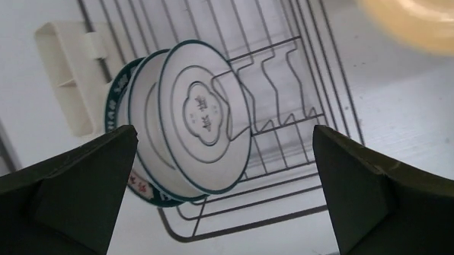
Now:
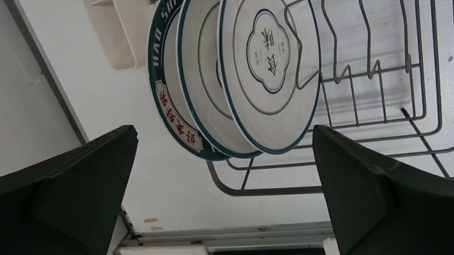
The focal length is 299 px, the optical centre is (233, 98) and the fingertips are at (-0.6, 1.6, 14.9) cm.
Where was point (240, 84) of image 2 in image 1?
[180, 139]
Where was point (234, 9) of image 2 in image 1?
[171, 82]
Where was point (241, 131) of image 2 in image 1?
[186, 179]
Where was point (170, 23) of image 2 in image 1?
[122, 96]
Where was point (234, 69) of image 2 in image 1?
[173, 128]
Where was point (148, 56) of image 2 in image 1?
[104, 122]
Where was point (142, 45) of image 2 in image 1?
[99, 114]
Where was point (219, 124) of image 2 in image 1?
[165, 175]
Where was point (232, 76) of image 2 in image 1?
[172, 133]
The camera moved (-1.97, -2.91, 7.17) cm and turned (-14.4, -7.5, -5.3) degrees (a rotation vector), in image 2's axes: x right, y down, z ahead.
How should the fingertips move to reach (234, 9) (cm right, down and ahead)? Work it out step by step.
Match in image 1: (171, 82)
Lens distortion: small
Without the rotation = (171, 82) rotated by (14.4, 7.5, 5.3) degrees = (214, 1)
Shift in x = 214 - 234 = -20 px
Pixels from centre = 214 - 233 = -19 px
Depth = (focal length * move right - pixels from centre * move ahead) / shift = (299 * (-1.97) - (-19) * 7.17) / (-20) = (-589.03 - (-136.23)) / (-20) = -452.8 / (-20) = 22.6 cm
Right of the camera = (x - centre x) * depth / focal length = (234 - 233) * 22.6 / 299 = 0.1 cm
Down from the camera = (y - centre y) * depth / focal length = (9 - 98) * 22.6 / 299 = -6.7 cm
Offset = (right, down, depth) - fingertips = (0.1, -6.7, 22.6) - (-0.6, 1.6, 14.9) = (0.7, -8.3, 7.7) cm
Between the fingers? no
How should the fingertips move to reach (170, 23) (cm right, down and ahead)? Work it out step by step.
Match in image 1: (122, 96)
Lens distortion: small
Without the rotation = (122, 96) rotated by (14.4, 7.5, 5.3) degrees = (166, 12)
Shift in y = 12 - 23 = -11 px
Pixels from centre = 12 - 98 = -86 px
Depth = (focal length * move down - pixels from centre * move ahead) / shift = (299 * (-2.91) - (-86) * 7.17) / (-11) = (-870.09 - (-616.62)) / (-11) = -253.47 / (-11) = 23.0 cm
Right of the camera = (x - centre x) * depth / focal length = (170 - 233) * 23.0 / 299 = -4.8 cm
Down from the camera = (y - centre y) * depth / focal length = (23 - 98) * 23.0 / 299 = -5.8 cm
Offset = (right, down, depth) - fingertips = (-4.8, -5.8, 23.0) - (-0.6, 1.6, 14.9) = (-4.2, -7.4, 8.1) cm
Between the fingers? no
